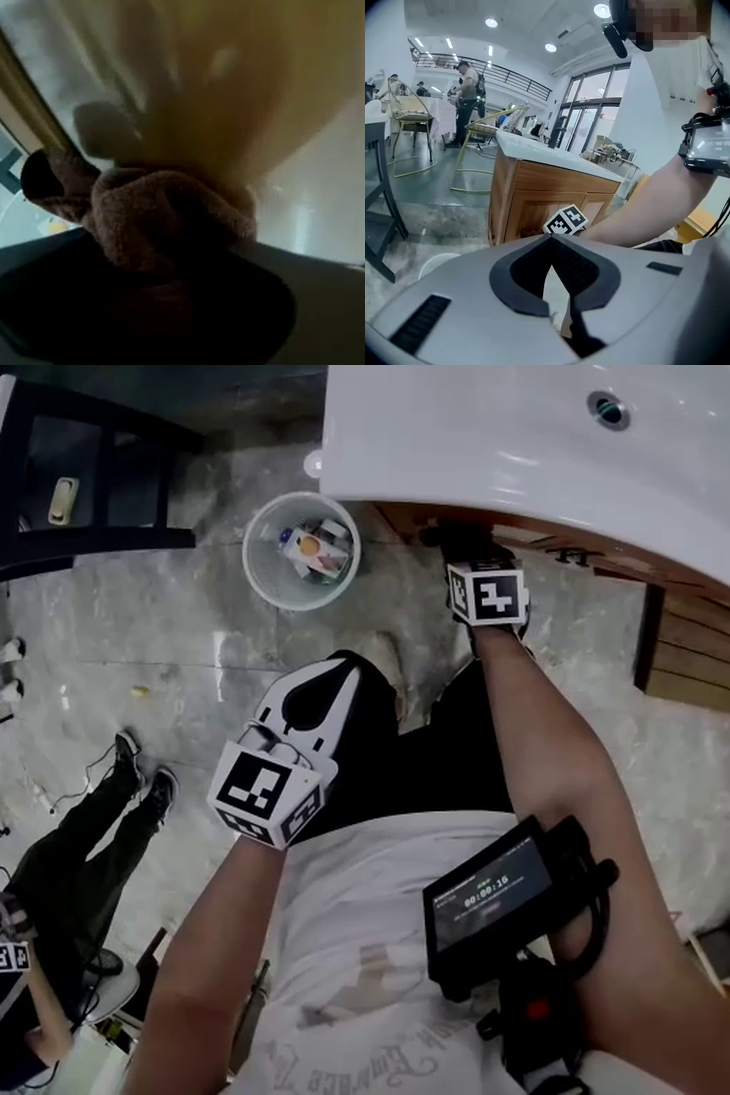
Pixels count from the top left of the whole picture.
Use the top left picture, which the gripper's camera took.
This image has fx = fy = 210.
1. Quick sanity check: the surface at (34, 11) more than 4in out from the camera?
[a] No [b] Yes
[a] No
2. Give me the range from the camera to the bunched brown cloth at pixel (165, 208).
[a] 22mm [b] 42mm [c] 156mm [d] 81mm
[d] 81mm
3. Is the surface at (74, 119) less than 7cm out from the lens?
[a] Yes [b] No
[b] No
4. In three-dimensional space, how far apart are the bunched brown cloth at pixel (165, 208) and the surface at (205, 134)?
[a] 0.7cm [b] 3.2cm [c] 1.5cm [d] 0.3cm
[b] 3.2cm
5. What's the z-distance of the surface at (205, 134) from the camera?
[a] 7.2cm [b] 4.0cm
[a] 7.2cm
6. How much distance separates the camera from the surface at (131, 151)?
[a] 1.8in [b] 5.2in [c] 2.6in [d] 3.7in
[d] 3.7in
